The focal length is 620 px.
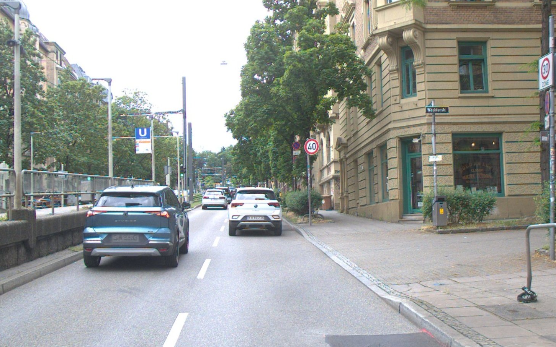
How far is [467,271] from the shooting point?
407 inches

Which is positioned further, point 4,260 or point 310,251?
point 310,251

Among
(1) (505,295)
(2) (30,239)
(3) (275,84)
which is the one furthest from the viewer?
(3) (275,84)

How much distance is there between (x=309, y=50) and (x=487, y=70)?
6.79 meters

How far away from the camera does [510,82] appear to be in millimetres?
23070

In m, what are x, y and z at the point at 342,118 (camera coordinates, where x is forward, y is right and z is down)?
(35.03, 3.69, -2.98)

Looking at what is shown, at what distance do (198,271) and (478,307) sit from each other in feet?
19.8

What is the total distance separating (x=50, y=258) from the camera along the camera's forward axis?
488 inches

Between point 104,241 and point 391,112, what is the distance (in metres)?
15.6

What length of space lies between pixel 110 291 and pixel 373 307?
158 inches

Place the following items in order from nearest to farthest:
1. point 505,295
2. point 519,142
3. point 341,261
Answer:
point 505,295 < point 341,261 < point 519,142

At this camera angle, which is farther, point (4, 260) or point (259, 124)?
point (259, 124)

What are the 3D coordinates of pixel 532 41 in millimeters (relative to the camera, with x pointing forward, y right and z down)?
(23285, 9629, -4768)

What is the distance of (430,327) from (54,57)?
258 ft

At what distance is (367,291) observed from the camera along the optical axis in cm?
923

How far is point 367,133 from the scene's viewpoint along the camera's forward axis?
28.6 metres

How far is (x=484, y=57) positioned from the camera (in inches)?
921

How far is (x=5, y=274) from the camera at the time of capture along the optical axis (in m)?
10.0

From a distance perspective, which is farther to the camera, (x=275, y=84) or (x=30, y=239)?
(x=275, y=84)

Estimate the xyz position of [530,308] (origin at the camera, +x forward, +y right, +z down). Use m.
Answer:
(6.81, 2.82, 1.45)

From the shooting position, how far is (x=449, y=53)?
23.1 metres

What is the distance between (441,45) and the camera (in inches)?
909

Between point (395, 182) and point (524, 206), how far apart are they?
15.4 feet
